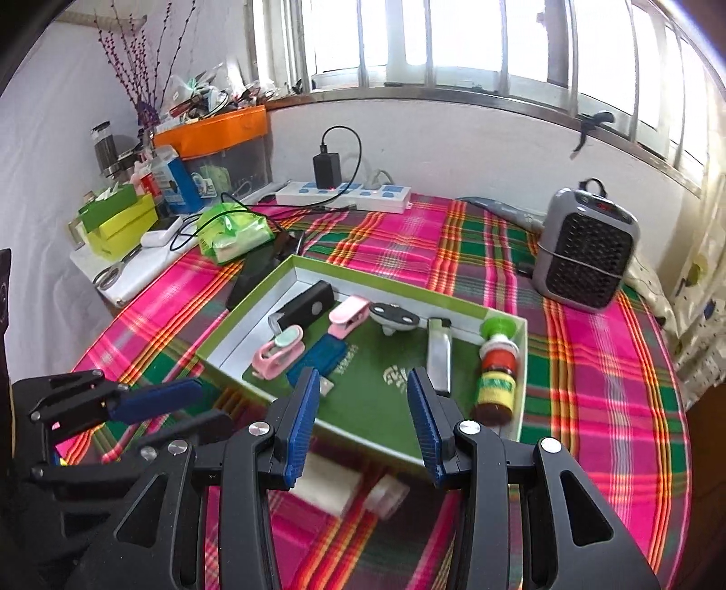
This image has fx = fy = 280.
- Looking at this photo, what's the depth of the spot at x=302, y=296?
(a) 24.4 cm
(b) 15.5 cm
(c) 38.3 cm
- a
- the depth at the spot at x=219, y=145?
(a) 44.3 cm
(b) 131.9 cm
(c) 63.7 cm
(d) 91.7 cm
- a
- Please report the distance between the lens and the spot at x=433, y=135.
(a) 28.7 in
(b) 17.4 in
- b
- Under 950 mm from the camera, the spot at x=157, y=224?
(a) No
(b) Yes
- b
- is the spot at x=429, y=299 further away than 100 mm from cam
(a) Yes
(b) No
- a
